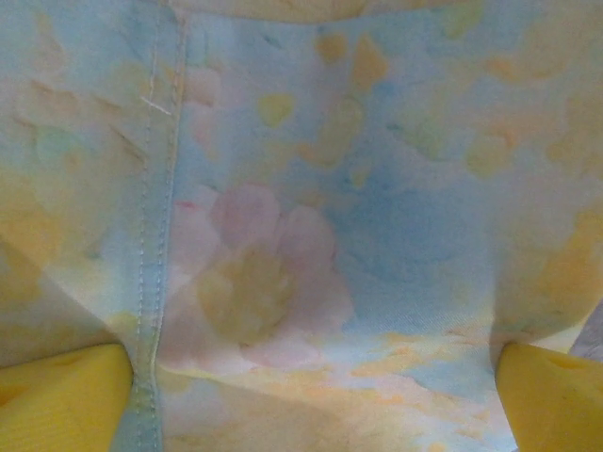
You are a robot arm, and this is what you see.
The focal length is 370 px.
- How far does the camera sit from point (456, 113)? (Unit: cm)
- 8.2 cm.
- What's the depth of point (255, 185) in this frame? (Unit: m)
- 0.082 m.
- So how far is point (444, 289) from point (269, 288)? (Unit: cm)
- 4.1 cm.
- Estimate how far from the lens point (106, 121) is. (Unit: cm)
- 7.7 cm.
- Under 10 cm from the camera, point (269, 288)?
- Yes.
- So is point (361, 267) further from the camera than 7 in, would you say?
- No.
